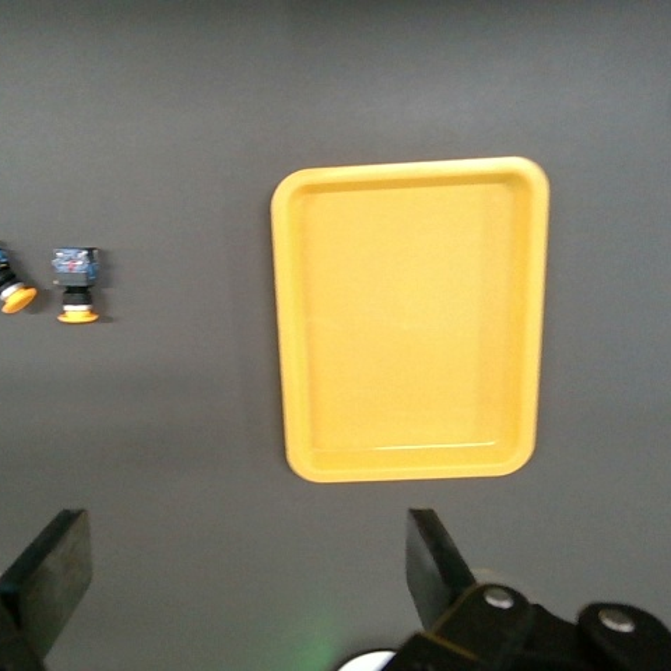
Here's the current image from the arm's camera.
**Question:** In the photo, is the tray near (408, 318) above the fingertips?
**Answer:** Yes.

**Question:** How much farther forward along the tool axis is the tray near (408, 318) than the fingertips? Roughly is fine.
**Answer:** Depth-wise, along the approach, the tray near (408, 318) lies in front of the fingers by 0.42 m.

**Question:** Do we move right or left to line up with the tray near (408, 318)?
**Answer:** From the hand's current position, the tray near (408, 318) is to the right.

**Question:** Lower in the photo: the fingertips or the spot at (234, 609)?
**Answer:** In the photo, the spot at (234, 609) appears lower than the fingertips.

